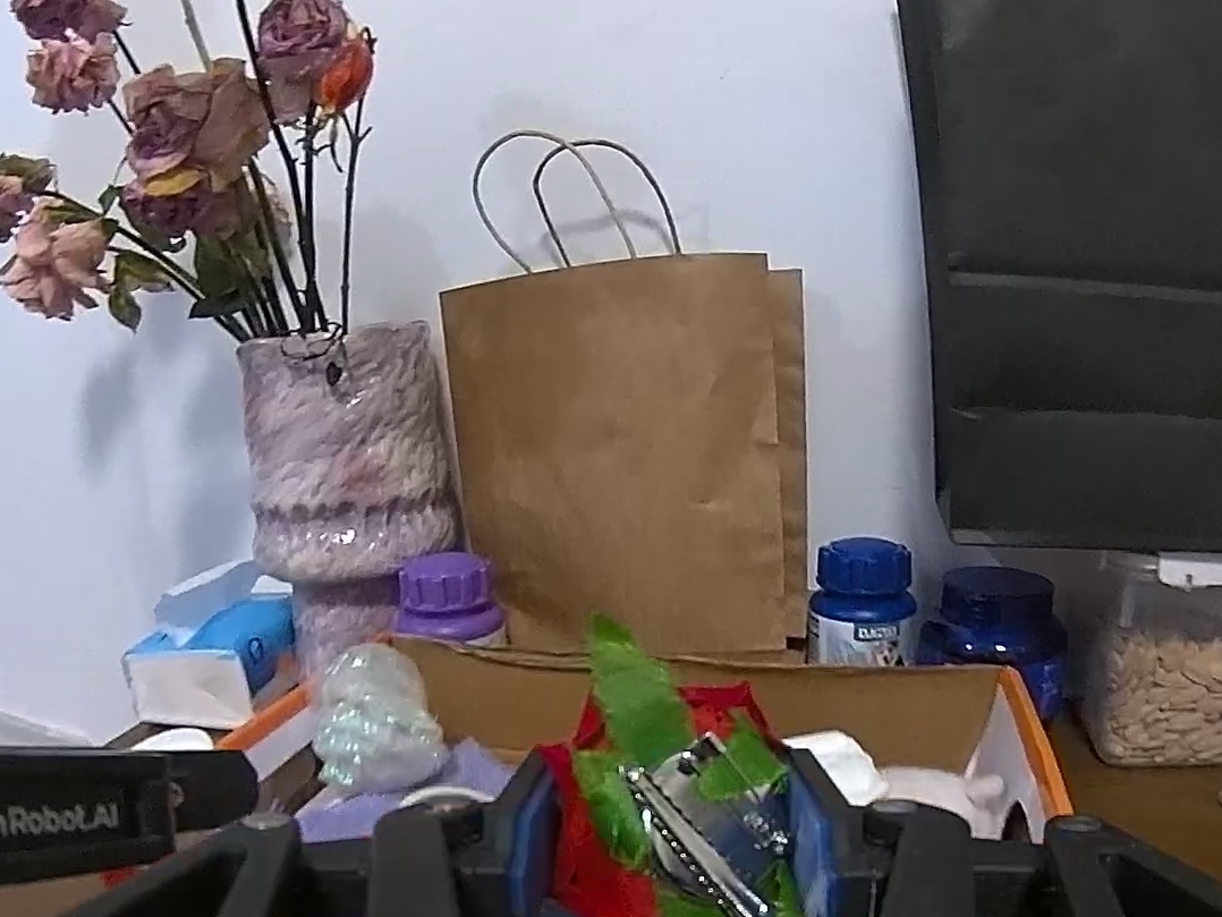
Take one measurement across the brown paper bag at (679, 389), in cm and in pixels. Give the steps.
Real span ~ 21.2 cm
Opposite edges: (451, 397), (803, 385)
Span in the image = sqrt((803 - 451)**2 + (397 - 385)**2) = 352 px
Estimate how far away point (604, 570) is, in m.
0.469
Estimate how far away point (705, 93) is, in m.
0.457
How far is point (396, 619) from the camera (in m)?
0.463
